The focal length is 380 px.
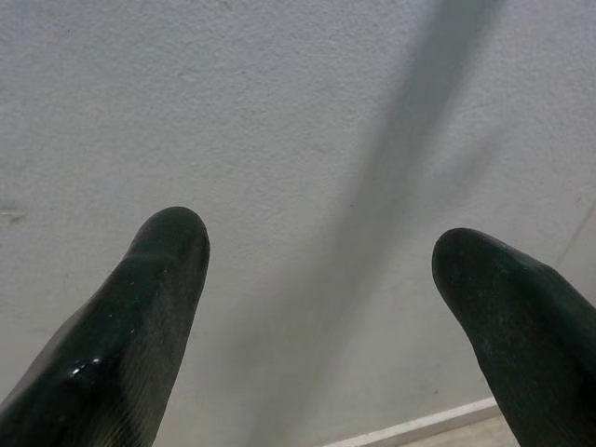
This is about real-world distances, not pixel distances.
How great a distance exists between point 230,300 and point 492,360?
0.235 m

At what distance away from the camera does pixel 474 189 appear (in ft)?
0.934

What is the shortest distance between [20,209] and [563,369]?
24.2cm

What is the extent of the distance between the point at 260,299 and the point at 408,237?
0.127 m

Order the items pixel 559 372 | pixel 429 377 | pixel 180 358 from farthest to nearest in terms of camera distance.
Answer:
pixel 429 377 > pixel 180 358 > pixel 559 372

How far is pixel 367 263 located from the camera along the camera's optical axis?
30.9cm

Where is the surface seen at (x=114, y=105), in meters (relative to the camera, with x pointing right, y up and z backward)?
(-0.090, 0.056, -0.182)

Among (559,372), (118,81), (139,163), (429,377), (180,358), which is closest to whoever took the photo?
(559,372)

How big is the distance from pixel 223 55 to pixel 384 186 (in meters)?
0.135

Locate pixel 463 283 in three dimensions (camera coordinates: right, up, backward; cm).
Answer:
(3.8, -1.4, -8.9)

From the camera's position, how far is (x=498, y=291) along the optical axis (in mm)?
76

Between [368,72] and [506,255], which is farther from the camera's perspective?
[368,72]

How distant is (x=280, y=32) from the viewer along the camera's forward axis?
18.1 cm

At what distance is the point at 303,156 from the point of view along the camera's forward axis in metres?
0.229

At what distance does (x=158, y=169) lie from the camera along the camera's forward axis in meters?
0.209

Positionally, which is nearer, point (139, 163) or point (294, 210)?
point (139, 163)

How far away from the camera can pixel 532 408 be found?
2.68 inches

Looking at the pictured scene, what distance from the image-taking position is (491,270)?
0.079 metres

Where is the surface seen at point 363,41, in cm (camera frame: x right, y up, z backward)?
(3.2, 9.3, -19.4)

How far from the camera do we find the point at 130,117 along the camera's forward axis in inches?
7.39

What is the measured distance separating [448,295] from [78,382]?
3.20 inches

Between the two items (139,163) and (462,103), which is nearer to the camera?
(139,163)

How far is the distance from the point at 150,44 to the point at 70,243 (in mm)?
128
